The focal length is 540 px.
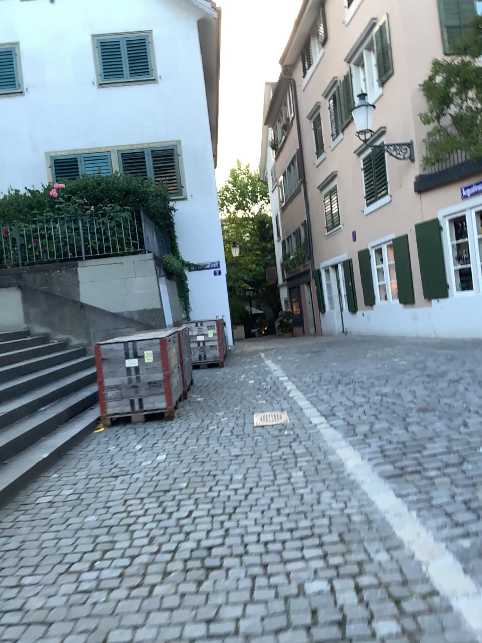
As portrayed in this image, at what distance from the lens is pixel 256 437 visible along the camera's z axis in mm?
4906

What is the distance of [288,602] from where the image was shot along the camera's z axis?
2271 mm

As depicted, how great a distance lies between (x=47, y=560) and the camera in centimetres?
285

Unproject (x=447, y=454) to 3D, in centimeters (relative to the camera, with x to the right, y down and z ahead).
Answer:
(148, 100, 385)

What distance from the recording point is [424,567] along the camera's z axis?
2.42 m

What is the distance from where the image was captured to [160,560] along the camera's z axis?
2.75 m

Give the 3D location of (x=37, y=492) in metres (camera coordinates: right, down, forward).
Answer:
(-1.47, 1.29, 3.89)

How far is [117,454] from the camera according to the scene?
470cm

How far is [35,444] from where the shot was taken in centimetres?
471

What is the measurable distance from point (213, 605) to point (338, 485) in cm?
148

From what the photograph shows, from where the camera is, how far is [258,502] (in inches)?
134

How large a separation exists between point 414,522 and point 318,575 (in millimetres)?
709

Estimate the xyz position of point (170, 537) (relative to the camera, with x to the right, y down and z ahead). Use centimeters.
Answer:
(-39, 125, 301)

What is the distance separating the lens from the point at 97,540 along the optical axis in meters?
3.06
